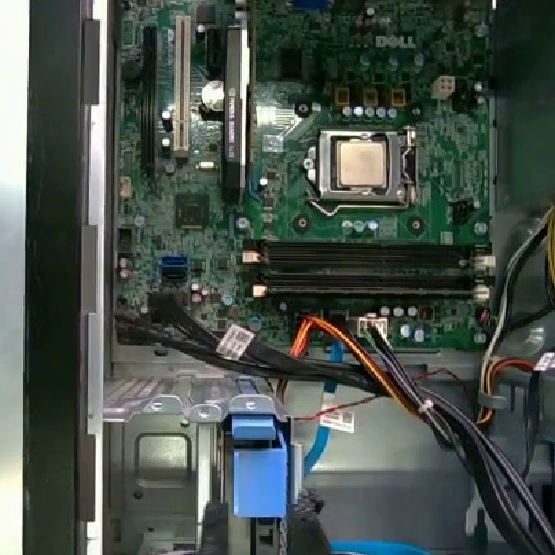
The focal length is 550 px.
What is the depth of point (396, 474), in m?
0.372
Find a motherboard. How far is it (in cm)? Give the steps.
Pixel: (302, 135)
Endpoints: (118, 155), (489, 167)
Span in the image = sqrt((489 - 118)**2 + (167 - 155)**2) = 371 px
Real span ~ 24.2 cm
Depth = focal length * real span / span in the image = 550 * 24.2 / 371 = 35.9 cm
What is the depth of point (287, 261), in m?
0.343
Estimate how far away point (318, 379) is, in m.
0.298
